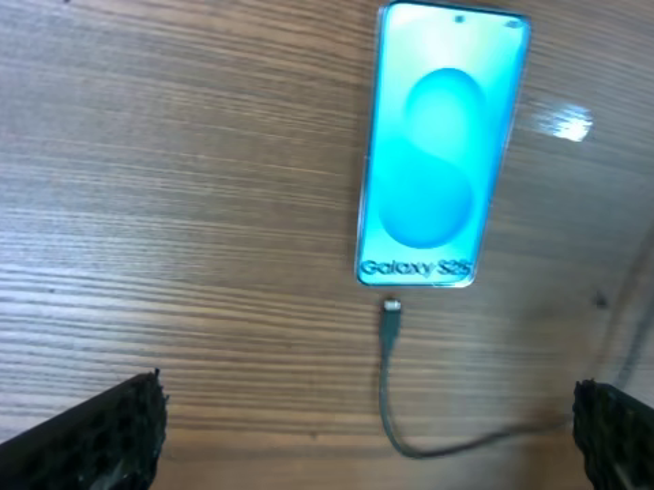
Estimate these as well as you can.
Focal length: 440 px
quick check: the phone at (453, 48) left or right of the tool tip right
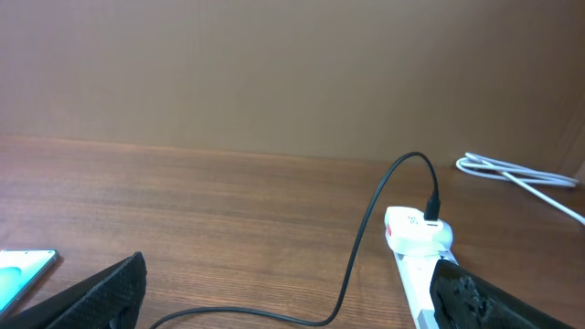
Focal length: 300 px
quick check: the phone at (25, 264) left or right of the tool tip left
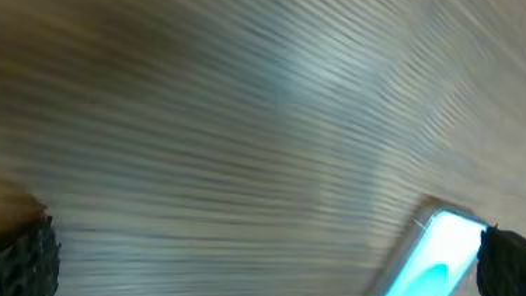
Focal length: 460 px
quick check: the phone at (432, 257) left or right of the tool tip right
